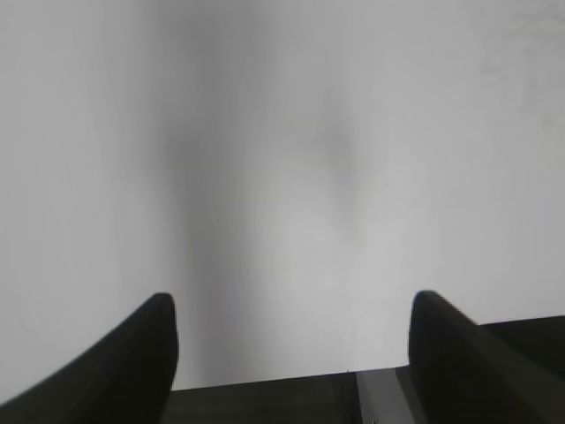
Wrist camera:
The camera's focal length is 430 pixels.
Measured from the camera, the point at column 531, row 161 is 26.7 centimeters away.
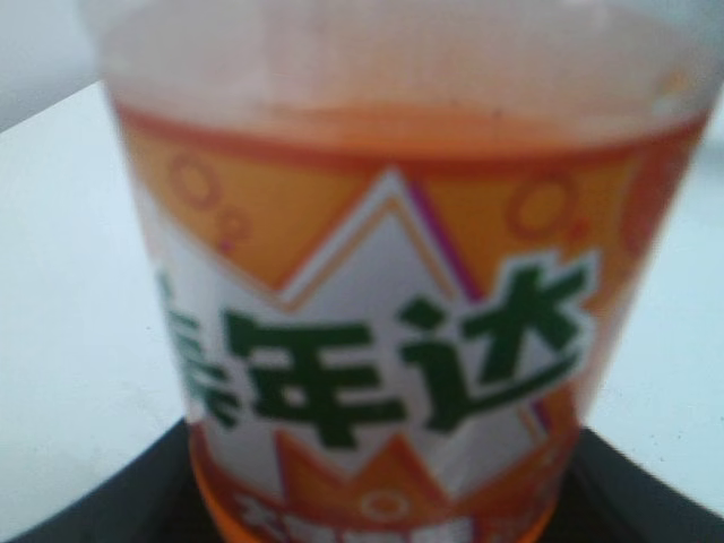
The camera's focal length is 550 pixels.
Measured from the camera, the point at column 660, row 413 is 21.2 centimeters away.
